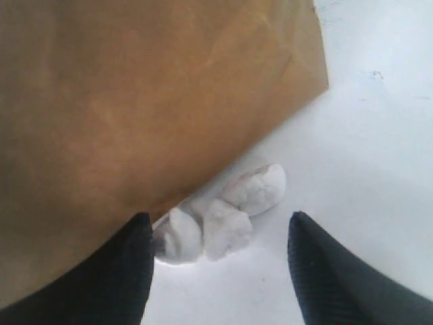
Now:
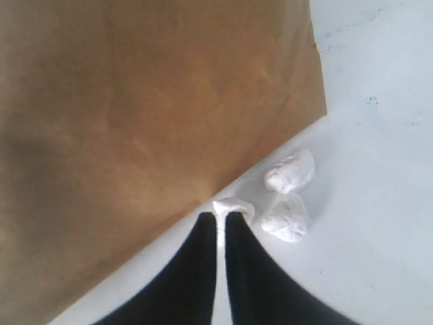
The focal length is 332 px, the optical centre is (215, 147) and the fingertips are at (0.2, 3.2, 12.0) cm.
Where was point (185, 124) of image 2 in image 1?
[162, 84]
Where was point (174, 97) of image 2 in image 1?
[147, 39]
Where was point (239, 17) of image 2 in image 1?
out of view
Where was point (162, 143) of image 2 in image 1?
[132, 110]
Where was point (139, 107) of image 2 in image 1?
[95, 52]
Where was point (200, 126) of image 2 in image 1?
[183, 87]
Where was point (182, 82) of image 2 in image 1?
[158, 17]
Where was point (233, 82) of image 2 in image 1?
[226, 26]
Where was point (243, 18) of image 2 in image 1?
out of view
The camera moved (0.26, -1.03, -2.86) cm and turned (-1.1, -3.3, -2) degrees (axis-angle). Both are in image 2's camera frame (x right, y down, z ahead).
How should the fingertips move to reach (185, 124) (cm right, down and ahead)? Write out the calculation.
Same point in image 1: (162, 84)
Lens distortion: small
Corrected for the turn = (162, 84) rotated by (1.1, 3.3, 2) degrees = (184, 76)
Shift in y = 76 − 124 = -48 px
Pixels from centre = 76 − 147 = -71 px
Depth = (focal length × move down − pixels from centre × move ahead) / shift = (332 × (-1.03) − (-71) × (-2.86)) / (-48) = (-341.96 − 203.06) / (-48) = -545.02 / (-48) = 11.4 cm
Right of the camera = (x − centre x) × depth / focal length = (185 − 215) × 11.4 / 332 = -1.0 cm
Down from the camera = (y − centre y) × depth / focal length = (124 − 147) × 11.4 / 332 = -0.8 cm
Offset = (right, down, depth) − fingertips = (-1.0, -0.8, 11.4) − (0.2, 3.2, 12.0) = (-1.2, -4.0, -0.6) cm
Would the fingertips close on that exact spot? no
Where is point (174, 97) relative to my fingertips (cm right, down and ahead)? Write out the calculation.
Same point in image 1: (147, 39)
Lens distortion: small
Corrected for the turn = (147, 39) rotated by (1.1, 3.3, 2) degrees = (170, 31)
Shift in y = 31 − 97 = -66 px
Pixels from centre = 31 − 147 = -116 px
Depth = (focal length × move down − pixels from centre × move ahead) / shift = (332 × (-1.03) − (-116) × (-2.86)) / (-66) = (-341.96 − 331.76) / (-66) = -673.72 / (-66) = 10.2 cm
Right of the camera = (x − centre x) × depth / focal length = (174 − 215) × 10.2 / 332 = -1.3 cm
Down from the camera = (y − centre y) × depth / focal length = (97 − 147) × 10.2 / 332 = -1.5 cm
Offset = (right, down, depth) − fingertips = (-1.3, -1.5, 10.2) − (0.2, 3.2, 12.0) = (-1.5, -4.7, -1.8) cm
Would the fingertips close on that exact spot? no
